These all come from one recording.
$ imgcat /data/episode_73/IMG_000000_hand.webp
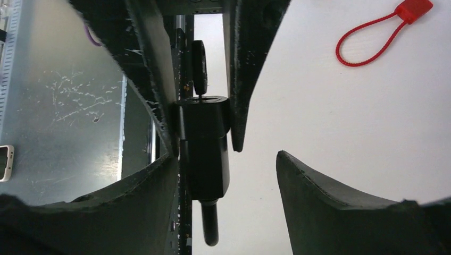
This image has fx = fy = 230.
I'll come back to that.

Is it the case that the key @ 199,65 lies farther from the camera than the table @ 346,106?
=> no
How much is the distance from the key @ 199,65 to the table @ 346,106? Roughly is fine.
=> I'd say 12 inches.
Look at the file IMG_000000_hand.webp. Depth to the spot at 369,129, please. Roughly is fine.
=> It's 13 inches away.
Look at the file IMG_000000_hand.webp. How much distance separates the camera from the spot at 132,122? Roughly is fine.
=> I'd estimate 17 inches.
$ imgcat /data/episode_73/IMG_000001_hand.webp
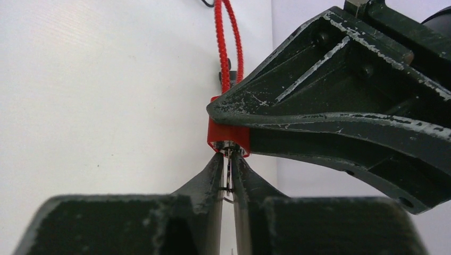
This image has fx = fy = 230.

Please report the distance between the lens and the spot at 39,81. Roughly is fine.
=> That's 10 inches.
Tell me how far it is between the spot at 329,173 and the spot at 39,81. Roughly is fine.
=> Roughly 28 inches.
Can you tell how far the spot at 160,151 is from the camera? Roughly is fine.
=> Roughly 15 inches.
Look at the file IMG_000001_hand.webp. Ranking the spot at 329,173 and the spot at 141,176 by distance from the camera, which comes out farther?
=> The spot at 329,173 is more distant.
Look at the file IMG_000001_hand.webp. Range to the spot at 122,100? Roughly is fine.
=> It's roughly 13 inches from the lens.
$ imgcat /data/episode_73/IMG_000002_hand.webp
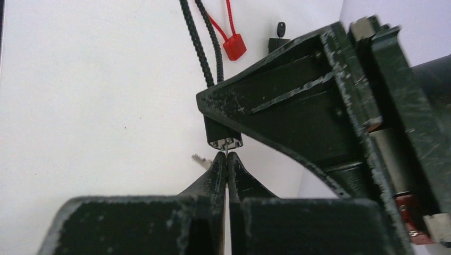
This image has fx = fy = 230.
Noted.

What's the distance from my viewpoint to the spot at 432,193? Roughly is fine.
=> About 3 inches.
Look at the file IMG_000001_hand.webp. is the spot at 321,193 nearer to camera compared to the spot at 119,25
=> no
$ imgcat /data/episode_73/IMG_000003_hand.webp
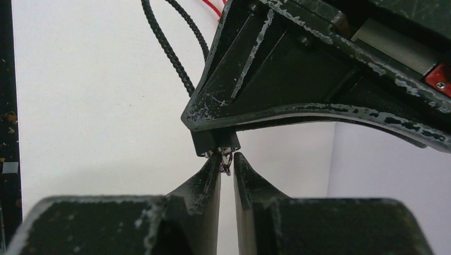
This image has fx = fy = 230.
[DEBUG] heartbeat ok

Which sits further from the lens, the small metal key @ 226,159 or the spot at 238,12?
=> The small metal key @ 226,159 is further away.
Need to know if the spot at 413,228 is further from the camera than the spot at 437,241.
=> no
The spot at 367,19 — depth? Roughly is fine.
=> Roughly 3 inches from the viewpoint.
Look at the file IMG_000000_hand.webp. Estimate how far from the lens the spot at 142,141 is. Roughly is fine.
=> 17 inches from the camera.
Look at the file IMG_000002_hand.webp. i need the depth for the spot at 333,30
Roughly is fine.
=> Approximately 4 inches.
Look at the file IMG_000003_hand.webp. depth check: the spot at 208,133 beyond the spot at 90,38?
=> no
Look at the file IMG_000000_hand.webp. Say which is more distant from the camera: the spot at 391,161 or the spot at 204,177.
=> The farther one is the spot at 391,161.
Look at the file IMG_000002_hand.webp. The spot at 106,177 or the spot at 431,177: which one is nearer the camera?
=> The spot at 431,177 is closer to the camera.
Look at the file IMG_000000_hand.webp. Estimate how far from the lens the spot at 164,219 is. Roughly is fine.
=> Maybe 5 inches.
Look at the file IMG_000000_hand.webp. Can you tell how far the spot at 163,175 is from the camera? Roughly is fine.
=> About 5 inches from the camera.
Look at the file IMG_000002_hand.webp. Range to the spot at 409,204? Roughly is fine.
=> Its depth is about 4 inches.
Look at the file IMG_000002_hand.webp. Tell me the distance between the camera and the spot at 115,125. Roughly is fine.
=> Looks like 11 inches.
